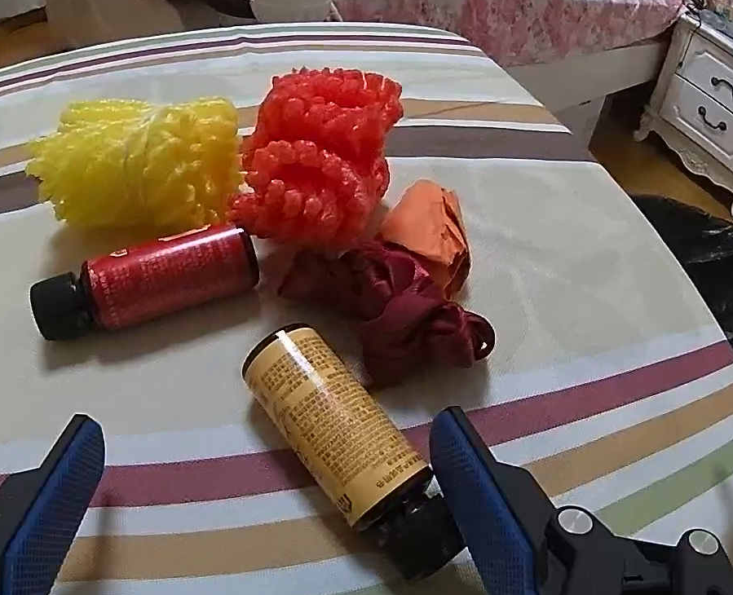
estimated depth of the point at 36,24 (centimetres): 188.7
estimated depth of the point at 46,74 (centimetres): 25.8
estimated depth of the point at 41,544 (centimetres): 6.7
estimated depth of the point at 380,558 (centimetres): 11.2
estimated depth of the point at 53,563 (centimetres): 7.0
